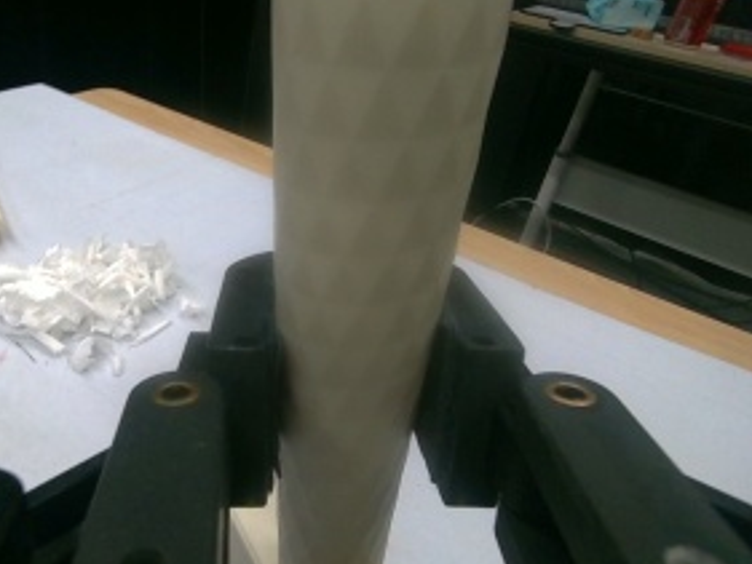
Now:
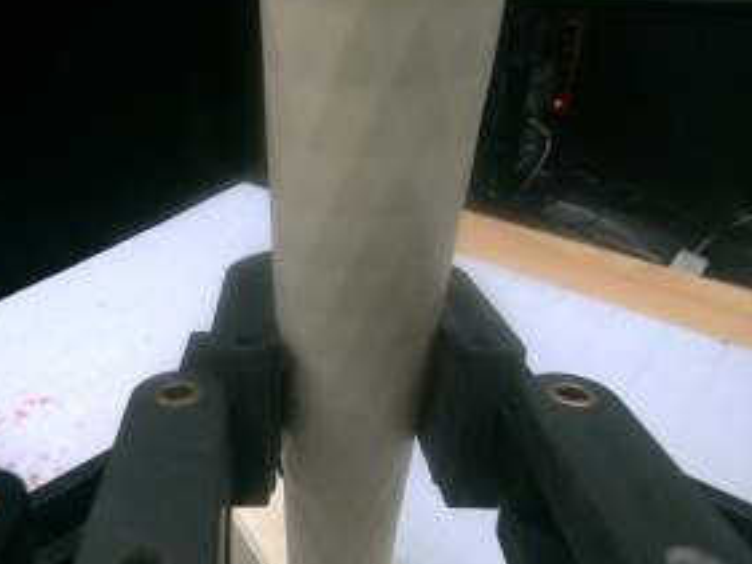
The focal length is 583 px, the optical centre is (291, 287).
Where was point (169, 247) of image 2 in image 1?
out of view
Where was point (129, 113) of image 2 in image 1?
out of view
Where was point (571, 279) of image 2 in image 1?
[258, 168]
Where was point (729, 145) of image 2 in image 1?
[497, 141]
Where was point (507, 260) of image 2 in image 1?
[221, 154]
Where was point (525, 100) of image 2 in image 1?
hidden
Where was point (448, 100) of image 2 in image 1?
on the gripper
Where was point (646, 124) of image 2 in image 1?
hidden
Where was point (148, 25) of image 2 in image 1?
out of view
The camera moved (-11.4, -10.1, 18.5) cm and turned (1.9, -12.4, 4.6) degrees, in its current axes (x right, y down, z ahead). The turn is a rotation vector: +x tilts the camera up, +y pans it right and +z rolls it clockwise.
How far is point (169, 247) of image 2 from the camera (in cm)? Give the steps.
Match in image 1: out of view, so can't triangulate
Estimated depth ~ 46.5 cm
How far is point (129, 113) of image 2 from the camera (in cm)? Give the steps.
Match in image 1: out of view, so can't triangulate
Estimated depth ~ 115.6 cm
